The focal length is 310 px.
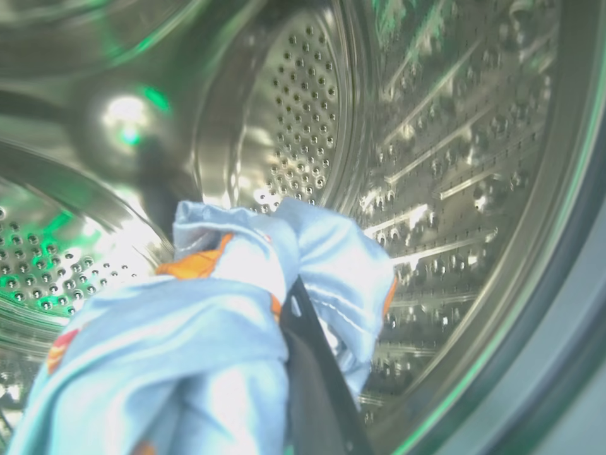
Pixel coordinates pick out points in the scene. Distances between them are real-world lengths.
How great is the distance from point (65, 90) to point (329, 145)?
0.804ft

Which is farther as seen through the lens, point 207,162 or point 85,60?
point 207,162

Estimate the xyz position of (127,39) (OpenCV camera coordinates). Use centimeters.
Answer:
(-13.2, -14.3, 23.0)

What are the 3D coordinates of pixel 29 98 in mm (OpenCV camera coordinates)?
(-212, -101, 227)

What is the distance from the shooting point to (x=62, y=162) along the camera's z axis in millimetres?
256

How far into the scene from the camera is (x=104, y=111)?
0.830ft

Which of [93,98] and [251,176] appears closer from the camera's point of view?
[93,98]

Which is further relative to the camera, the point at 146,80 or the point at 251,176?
the point at 251,176

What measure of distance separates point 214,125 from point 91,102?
0.333 ft

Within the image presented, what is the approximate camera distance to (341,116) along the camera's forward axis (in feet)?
1.111

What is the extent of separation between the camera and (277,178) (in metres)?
0.343

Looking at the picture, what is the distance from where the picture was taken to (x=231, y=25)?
25.6cm

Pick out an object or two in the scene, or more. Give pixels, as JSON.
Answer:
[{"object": "light-blue garment", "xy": [194, 328]}]

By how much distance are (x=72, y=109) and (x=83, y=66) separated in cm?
3.7

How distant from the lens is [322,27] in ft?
0.973

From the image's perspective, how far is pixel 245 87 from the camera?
293 millimetres

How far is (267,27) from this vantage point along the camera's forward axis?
10.79 inches

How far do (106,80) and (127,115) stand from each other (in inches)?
1.18
